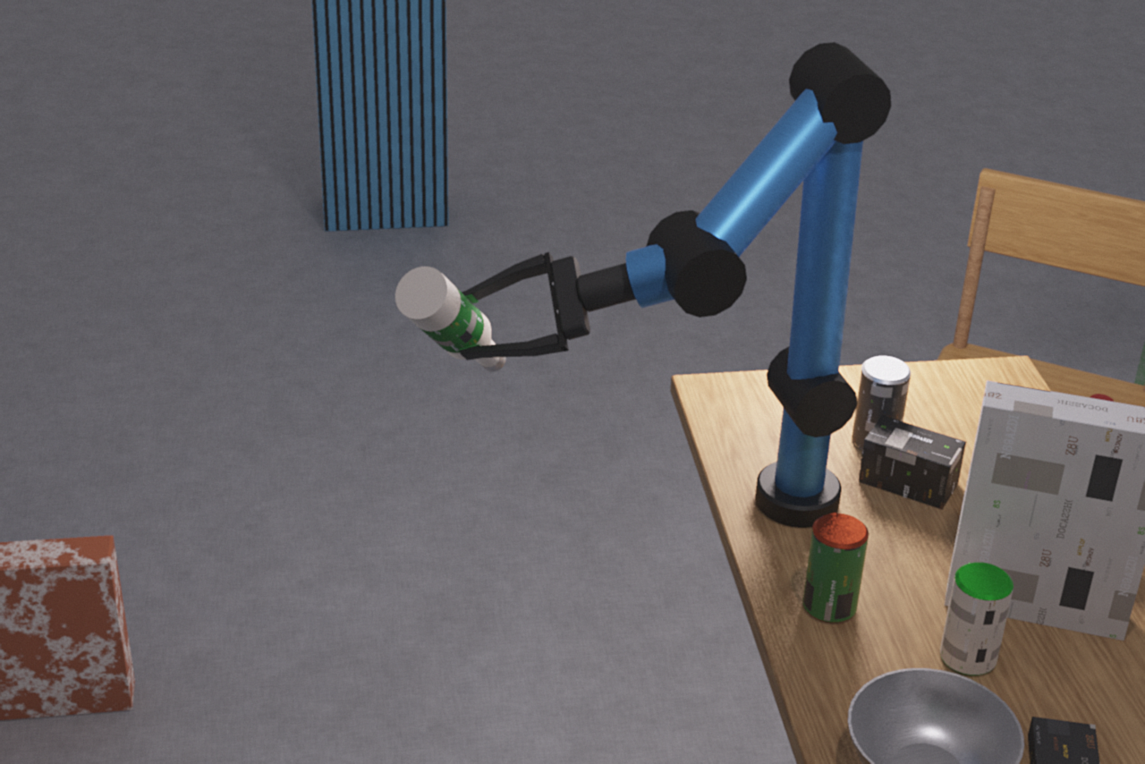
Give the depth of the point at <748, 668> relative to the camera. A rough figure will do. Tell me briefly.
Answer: About 339cm.
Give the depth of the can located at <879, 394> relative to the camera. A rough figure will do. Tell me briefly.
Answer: About 232cm.
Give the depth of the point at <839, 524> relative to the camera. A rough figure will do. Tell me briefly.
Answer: About 205cm.
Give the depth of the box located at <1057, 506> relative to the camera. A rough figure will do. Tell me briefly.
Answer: About 200cm.
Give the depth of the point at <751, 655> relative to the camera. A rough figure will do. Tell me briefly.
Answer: About 342cm.
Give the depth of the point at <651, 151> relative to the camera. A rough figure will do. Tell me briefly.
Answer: About 527cm.
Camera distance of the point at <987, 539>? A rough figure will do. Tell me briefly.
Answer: I'd say 205cm.
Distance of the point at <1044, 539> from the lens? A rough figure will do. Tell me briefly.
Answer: Somewhere near 203cm.
